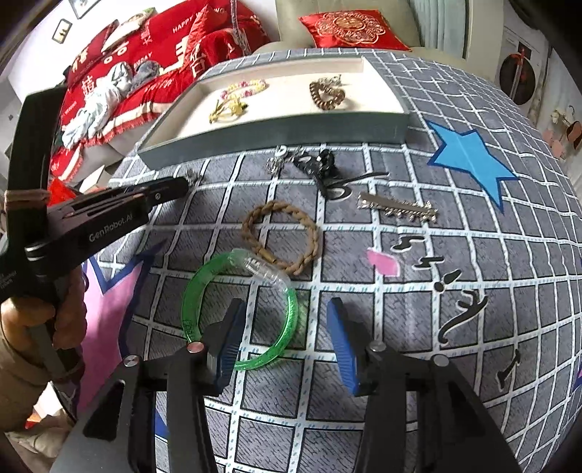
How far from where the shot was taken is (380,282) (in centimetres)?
12.8

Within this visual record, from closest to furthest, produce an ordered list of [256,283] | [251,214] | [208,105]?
1. [256,283]
2. [251,214]
3. [208,105]

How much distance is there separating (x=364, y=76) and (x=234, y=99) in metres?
0.201

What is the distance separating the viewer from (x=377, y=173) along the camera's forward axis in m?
0.165

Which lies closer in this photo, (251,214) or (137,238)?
(251,214)

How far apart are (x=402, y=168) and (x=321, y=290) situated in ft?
0.411

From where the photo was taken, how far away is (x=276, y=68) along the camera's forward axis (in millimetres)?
274

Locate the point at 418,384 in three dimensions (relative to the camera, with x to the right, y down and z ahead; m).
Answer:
(0.048, 0.049, 0.058)

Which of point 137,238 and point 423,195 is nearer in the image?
point 423,195

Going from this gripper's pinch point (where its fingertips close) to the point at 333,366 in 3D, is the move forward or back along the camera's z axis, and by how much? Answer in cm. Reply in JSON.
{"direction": "back", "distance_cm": 1.8}

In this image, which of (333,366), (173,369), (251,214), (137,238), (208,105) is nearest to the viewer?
(173,369)

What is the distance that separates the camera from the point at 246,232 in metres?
0.156

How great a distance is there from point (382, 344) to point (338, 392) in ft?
0.167

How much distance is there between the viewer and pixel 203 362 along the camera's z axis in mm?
71

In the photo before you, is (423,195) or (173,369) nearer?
(173,369)

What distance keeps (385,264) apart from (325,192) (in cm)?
6.7

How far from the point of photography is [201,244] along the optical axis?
0.165 m

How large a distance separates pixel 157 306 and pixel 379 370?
6.10 inches

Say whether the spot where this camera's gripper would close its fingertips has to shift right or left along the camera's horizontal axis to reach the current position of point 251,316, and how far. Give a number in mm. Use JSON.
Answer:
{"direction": "left", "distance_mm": 22}

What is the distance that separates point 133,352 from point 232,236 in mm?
126

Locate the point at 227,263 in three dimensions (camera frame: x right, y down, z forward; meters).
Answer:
(-0.040, 0.010, 0.153)

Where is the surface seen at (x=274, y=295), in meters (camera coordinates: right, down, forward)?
(-0.006, 0.029, 0.137)

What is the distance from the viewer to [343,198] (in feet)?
0.522

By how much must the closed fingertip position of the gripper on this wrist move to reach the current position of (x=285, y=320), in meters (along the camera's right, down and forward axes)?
(-0.001, 0.006, -0.001)

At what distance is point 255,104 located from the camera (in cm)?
24.7

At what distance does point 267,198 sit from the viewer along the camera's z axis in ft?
0.565

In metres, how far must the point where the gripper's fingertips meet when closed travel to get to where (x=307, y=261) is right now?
0.032
